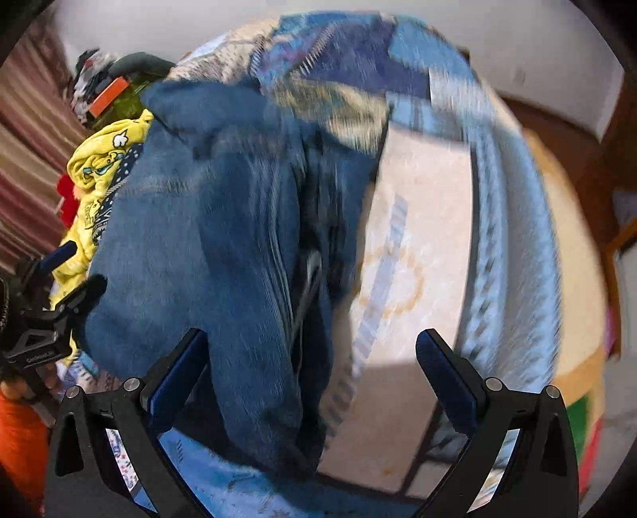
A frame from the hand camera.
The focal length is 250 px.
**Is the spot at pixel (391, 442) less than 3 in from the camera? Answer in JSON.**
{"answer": false}

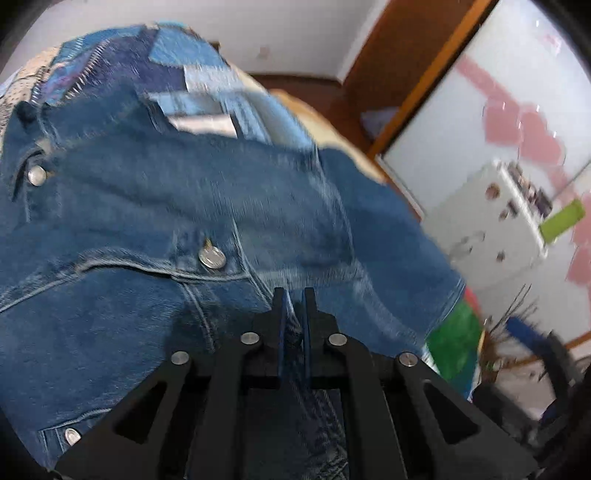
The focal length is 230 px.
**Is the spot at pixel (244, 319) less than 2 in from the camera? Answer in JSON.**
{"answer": false}

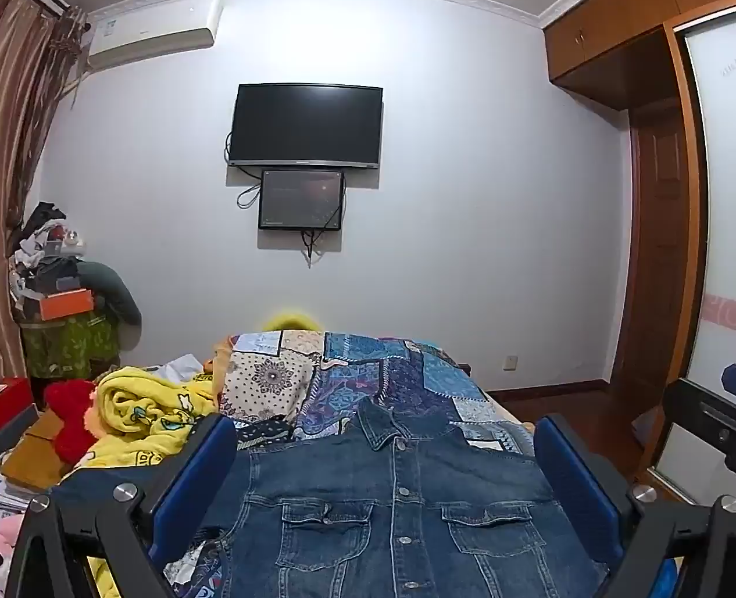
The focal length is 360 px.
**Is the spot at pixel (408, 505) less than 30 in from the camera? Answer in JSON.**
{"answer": true}

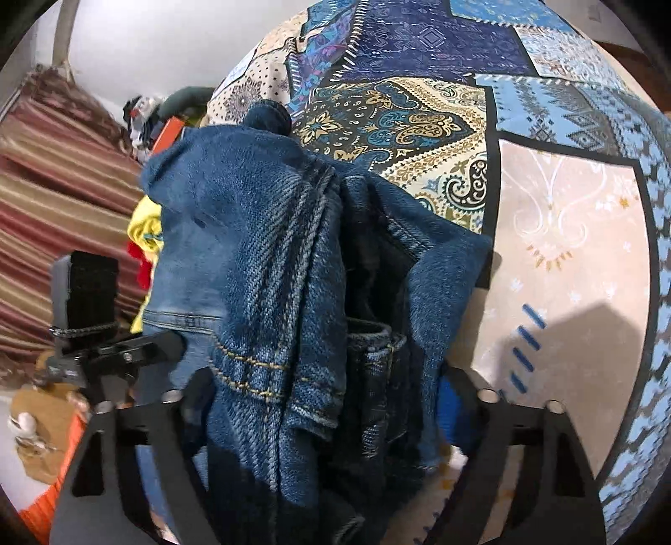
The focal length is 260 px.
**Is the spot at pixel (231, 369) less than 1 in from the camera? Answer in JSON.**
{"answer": false}

